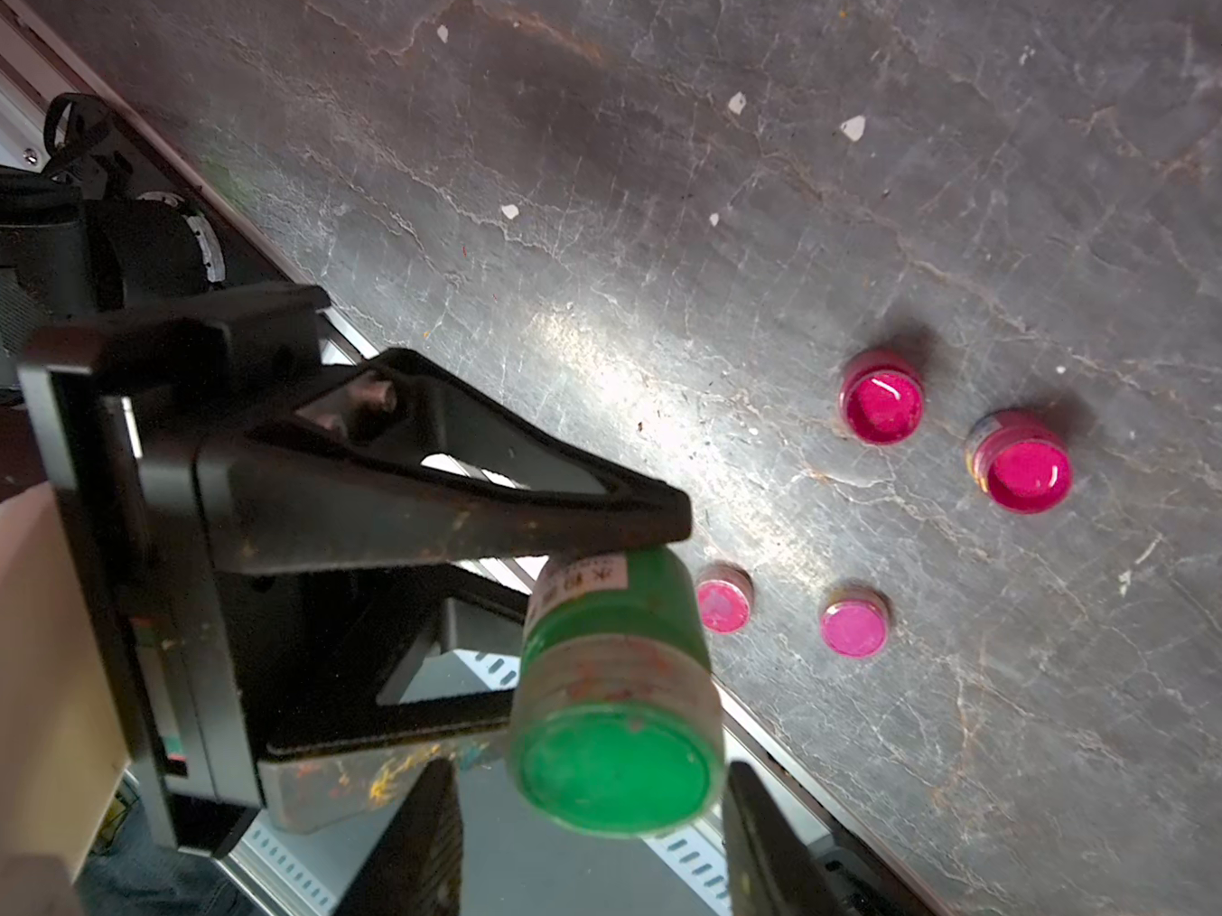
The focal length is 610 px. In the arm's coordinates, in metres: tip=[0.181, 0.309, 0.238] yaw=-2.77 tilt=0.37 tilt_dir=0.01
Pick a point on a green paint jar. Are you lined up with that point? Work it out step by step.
Green paint jar: at (619, 721)
Where the gripper would land: (597, 802)
Gap right in the picture ≈ 0.004 m
Gap up in the picture ≈ 0.017 m
Picture right, in the arm's axes = (cos(yaw), sin(yaw)) = (cos(-2.77), sin(-2.77)) = (-0.932, -0.363)
Picture up, in the arm's axes = (-sin(yaw), cos(yaw)) = (0.363, -0.932)
Move = gap right × picture right + gap up × picture up = 0.004 × (-0.932, -0.363) + 0.017 × (0.363, -0.932) = (0.002, -0.017) m
New position = tip + move = (0.181, 0.309) + (0.002, -0.017) = (0.183, 0.292) m
Length of the move = √(0.002² + (-0.017)²) = 0.017 m
Lined up (within 0.02 m)? 0.017 < 0.02, so yes
